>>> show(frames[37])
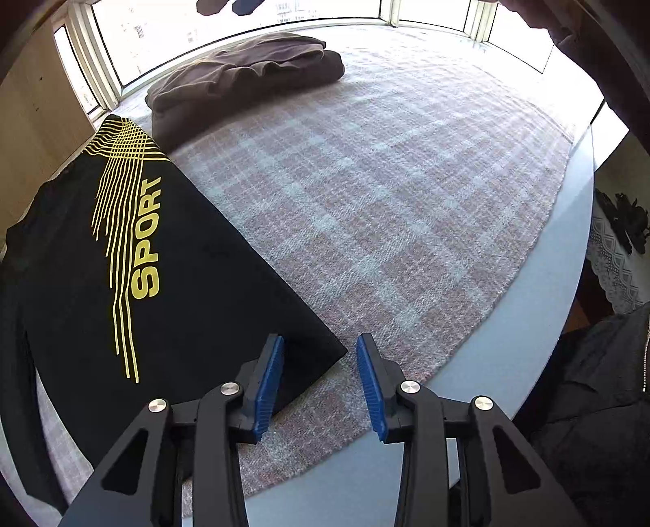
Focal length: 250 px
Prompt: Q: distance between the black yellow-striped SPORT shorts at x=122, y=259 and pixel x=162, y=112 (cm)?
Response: 15.3 centimeters.

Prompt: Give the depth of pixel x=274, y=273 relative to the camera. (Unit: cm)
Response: 13.2 centimeters.

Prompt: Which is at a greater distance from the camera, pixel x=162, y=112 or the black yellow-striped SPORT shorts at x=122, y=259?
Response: Pixel x=162, y=112.

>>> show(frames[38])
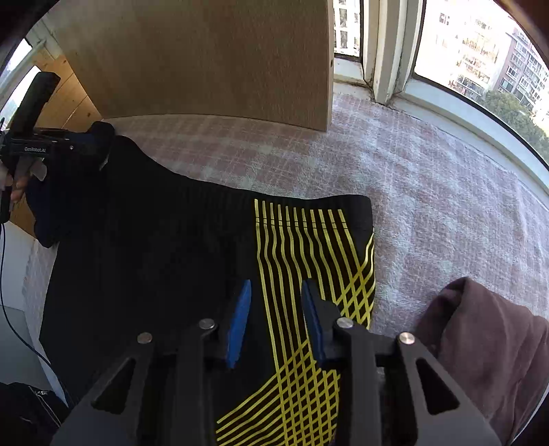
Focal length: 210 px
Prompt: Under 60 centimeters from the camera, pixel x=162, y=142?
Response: Yep.

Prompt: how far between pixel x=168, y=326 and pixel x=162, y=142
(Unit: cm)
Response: 23.0 centimeters.

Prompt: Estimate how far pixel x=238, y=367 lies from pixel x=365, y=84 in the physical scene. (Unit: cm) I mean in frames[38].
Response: 32.6 centimeters.

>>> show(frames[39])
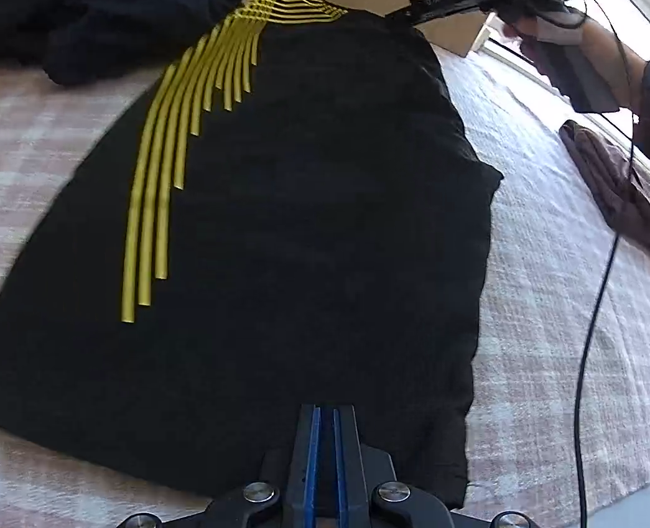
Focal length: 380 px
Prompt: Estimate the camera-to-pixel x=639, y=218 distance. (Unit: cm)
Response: 34.3 centimeters.

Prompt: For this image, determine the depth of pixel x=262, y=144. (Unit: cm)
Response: 21.8 centimeters.

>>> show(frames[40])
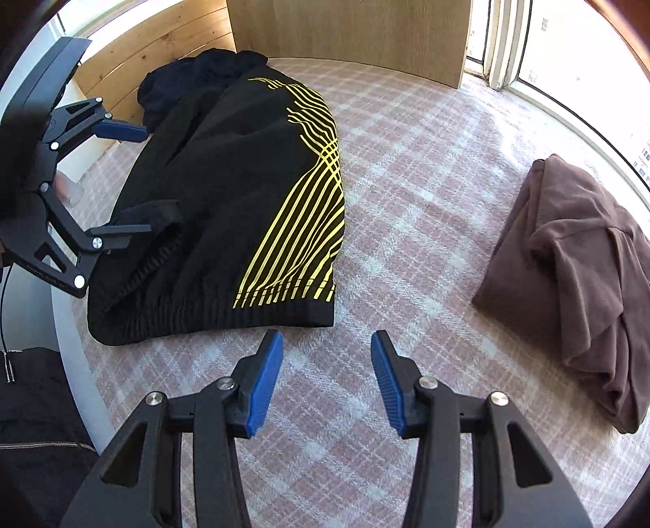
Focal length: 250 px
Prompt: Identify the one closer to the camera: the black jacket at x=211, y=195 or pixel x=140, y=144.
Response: The black jacket at x=211, y=195.

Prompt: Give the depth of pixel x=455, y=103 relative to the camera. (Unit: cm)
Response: 24.4 centimeters.

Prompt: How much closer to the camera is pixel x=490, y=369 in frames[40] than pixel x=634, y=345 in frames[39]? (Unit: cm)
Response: 13.3 centimeters.

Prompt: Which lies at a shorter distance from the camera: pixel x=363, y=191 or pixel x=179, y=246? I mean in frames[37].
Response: Pixel x=179, y=246.

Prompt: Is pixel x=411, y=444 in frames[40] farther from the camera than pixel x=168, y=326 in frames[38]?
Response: Nope.

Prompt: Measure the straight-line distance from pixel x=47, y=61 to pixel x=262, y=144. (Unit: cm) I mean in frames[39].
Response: 16.1 centimeters.

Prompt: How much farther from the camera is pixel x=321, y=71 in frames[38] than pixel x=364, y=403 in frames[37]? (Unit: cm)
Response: 2.2 centimeters.

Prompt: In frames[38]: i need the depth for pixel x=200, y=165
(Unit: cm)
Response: 21.0 centimeters.

